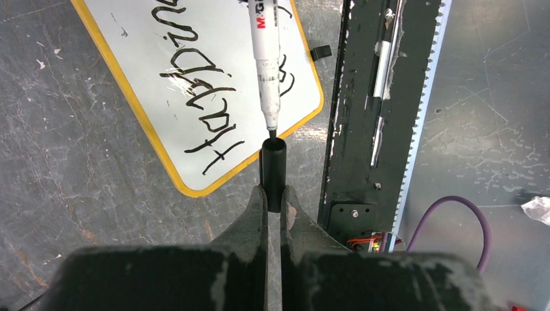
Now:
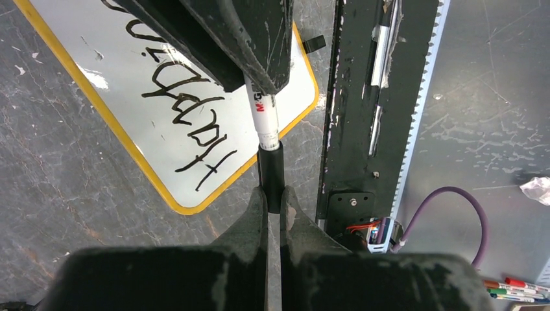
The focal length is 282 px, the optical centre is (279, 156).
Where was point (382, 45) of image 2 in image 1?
[385, 58]
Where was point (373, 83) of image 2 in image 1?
[375, 95]
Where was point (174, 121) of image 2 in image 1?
[187, 103]
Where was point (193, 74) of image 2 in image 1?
[208, 63]
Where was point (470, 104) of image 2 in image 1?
[469, 120]
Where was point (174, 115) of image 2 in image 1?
[188, 98]
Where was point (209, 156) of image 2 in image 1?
[218, 142]
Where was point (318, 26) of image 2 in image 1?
[325, 38]
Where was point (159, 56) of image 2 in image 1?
[179, 41]
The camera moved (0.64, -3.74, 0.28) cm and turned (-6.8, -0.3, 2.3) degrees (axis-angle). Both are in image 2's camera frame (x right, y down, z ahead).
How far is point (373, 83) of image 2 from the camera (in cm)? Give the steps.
Same point in image 1: (375, 95)
Lens distortion: small
With the camera's turn undone = (375, 95) rotated by (6.8, 0.3, -2.3) degrees = (377, 55)
Parallax in y = 55 − 83 = -28 px
Pixels from centre = 55 − 156 = -101 px
Depth = (focal length × move down − pixels from centre × move ahead) ÷ parallax = (282 × (-3.74) − (-101) × 0.28) ÷ (-28) = (-1054.68 − (-28.28)) ÷ (-28) = -1026.4 ÷ (-28) = 36.7 cm
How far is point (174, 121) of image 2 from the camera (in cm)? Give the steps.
Same point in image 1: (187, 103)
Lens distortion: small
With the camera's turn undone = (187, 103) rotated by (6.8, 0.3, -2.3) degrees = (183, 71)
Parallax in y = 71 − 121 = -50 px
Pixels from centre = 71 − 156 = -85 px
Depth = (focal length × move down − pixels from centre × move ahead) ÷ parallax = (282 × (-3.74) − (-85) × 0.28) ÷ (-50) = (-1054.68 − (-23.8)) ÷ (-50) = -1030.88 ÷ (-50) = 20.6 cm
